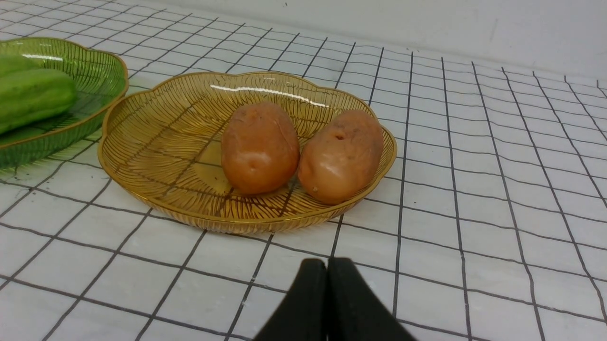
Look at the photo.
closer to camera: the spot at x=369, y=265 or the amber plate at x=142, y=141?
Should be the spot at x=369, y=265.

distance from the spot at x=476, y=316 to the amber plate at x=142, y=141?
About 31.0 cm apart.

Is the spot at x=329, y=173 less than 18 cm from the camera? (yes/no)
no

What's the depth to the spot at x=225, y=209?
The depth is 34.6 cm.

